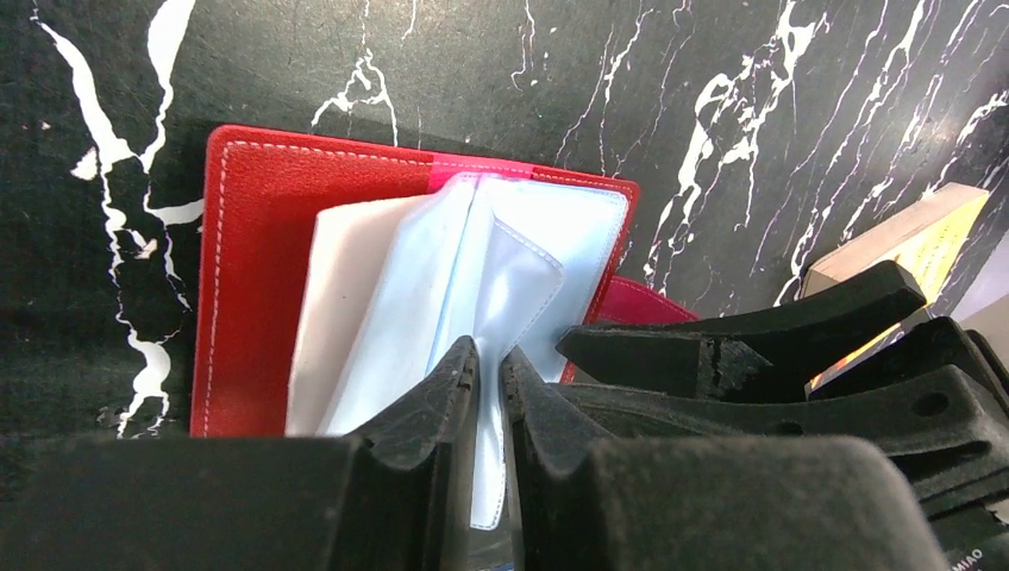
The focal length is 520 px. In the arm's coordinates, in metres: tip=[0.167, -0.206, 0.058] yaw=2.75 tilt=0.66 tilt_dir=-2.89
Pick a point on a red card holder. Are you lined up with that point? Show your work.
Red card holder: pixel (282, 175)
Going straight down, the gripper lands at: (448, 313)
Gap right in the image ≈ -0.040 m
Gap up in the image ≈ 0.048 m
Image right, in the arm's axes = (cos(yaw), sin(yaw)) = (cos(2.75), sin(2.75)) = (-0.924, 0.382)
Image up, in the arm's axes = (-sin(yaw), cos(yaw)) = (-0.382, -0.924)
Move = gap right × image right + gap up × image up = -0.040 × (-0.924, 0.382) + 0.048 × (-0.382, -0.924) = (0.019, -0.060) m
Target = tip + move = (0.167, -0.206) + (0.019, -0.060) = (0.186, -0.266) m
Distance to move = √(0.019² + (-0.060)²) = 0.063 m
Lined up (within 0.02 m)? 0.063 ≥ 0.02, so no
